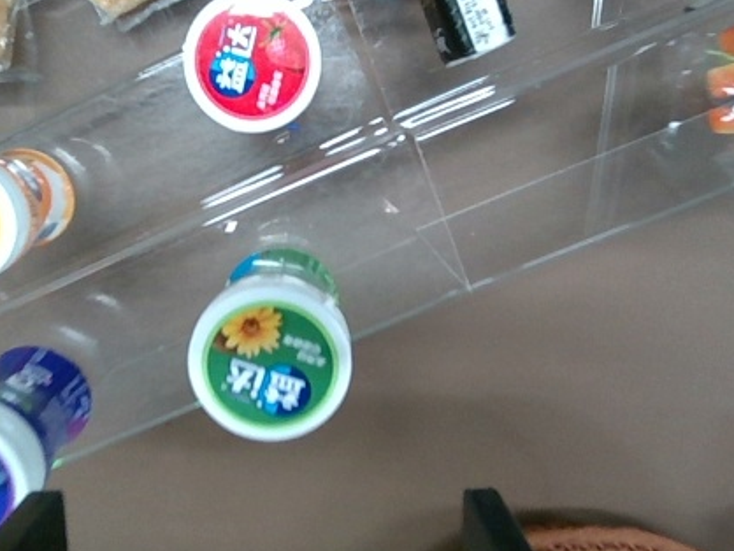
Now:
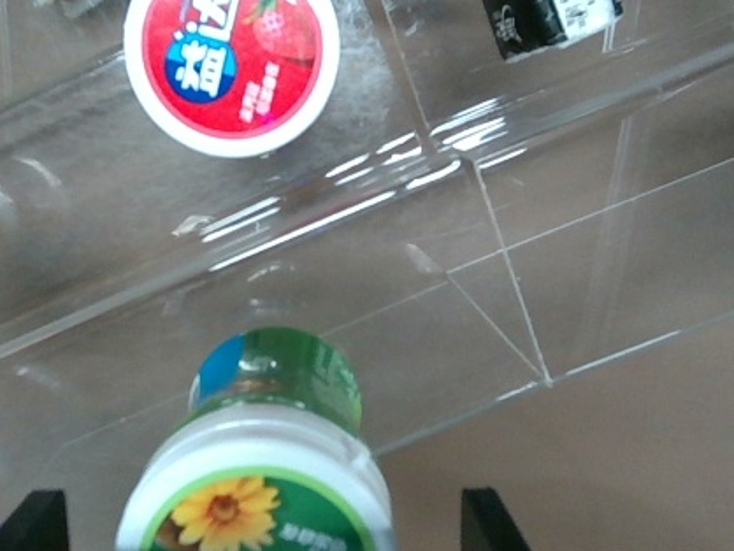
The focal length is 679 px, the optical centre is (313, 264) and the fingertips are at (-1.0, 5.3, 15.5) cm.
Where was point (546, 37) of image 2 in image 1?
[463, 51]
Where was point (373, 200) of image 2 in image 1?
[347, 162]
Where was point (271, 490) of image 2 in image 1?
[278, 315]
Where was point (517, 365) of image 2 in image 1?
[446, 275]
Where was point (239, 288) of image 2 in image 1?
[257, 222]
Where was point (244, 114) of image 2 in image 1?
[260, 104]
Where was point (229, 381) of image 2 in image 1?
[250, 270]
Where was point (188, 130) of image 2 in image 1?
[224, 114]
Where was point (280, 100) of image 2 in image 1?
[282, 95]
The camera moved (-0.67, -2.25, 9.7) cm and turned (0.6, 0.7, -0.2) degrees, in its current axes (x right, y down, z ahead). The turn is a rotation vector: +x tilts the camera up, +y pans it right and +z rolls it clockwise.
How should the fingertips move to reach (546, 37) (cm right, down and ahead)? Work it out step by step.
Same point in image 1: (463, 51)
Lens distortion: small
With the camera's turn undone = (463, 51) rotated by (-0.6, -0.7, 0.2) degrees = (455, 60)
Shift in x = 455 - 546 = -91 px
Pixels from centre = 455 - 313 = 142 px
Depth = (focal length × move right - pixels from centre × move ahead) / shift = (679 × (-0.67) - 142 × 9.7) / (-91) = (-454.93 - 1377.4) / (-91) = -1832.33 / (-91) = 20.1 cm
Right of the camera = (x - centre x) × depth / focal length = (546 - 313) × 20.1 / 679 = 6.9 cm
Down from the camera = (y - centre y) × depth / focal length = (37 - 264) × 20.1 / 679 = -6.7 cm
From the fingertips = (right, down, depth) - fingertips = (6.9, -6.7, 20.1) - (-1.0, 5.3, 15.5) = (7.9, -12.0, 4.6) cm
Between the fingers? no
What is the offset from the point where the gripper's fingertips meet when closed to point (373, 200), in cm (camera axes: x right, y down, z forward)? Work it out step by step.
Same point in image 1: (347, 162)
Lens distortion: small
With the camera's turn undone = (347, 162) rotated by (-0.6, -0.7, 0.2) degrees = (339, 169)
Shift in x = 339 - 373 = -34 px
Pixels from centre = 339 - 313 = 26 px
Depth = (focal length × move right - pixels from centre × move ahead) / shift = (679 × (-0.67) - 26 × 9.7) / (-34) = (-454.93 - 252.2) / (-34) = -707.13 / (-34) = 20.8 cm
Right of the camera = (x - centre x) × depth / focal length = (373 - 313) × 20.8 / 679 = 1.8 cm
Down from the camera = (y - centre y) × depth / focal length = (200 - 264) × 20.8 / 679 = -2.0 cm
From the fingertips = (right, down, depth) - fingertips = (1.8, -2.0, 20.8) - (-1.0, 5.3, 15.5) = (2.8, -7.3, 5.3) cm
Between the fingers? no
